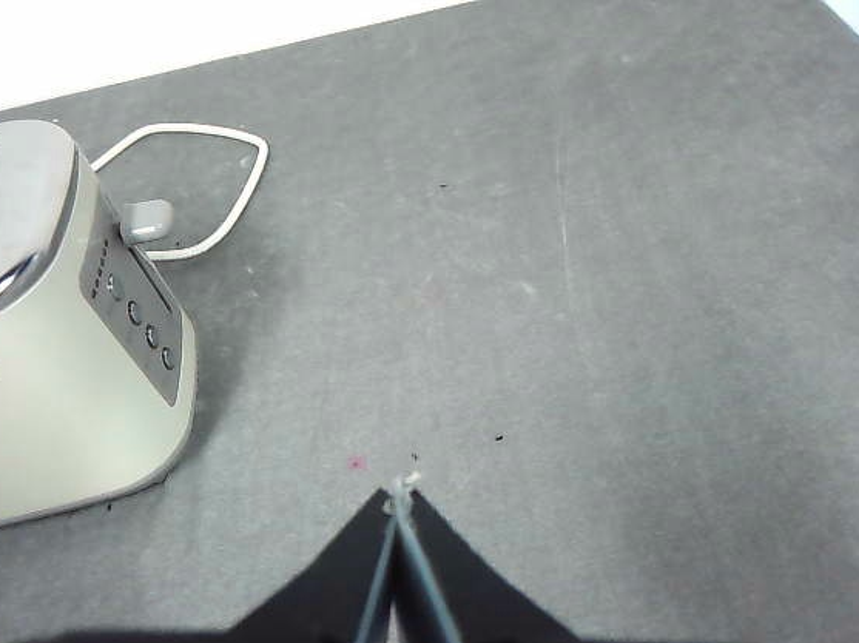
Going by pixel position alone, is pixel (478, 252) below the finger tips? No.
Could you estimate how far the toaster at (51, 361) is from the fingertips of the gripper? 26.4 cm.
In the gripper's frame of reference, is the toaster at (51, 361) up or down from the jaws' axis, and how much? 4.6 cm down.
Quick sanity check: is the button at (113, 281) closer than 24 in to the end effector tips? Yes.
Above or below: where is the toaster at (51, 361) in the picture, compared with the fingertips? Above.
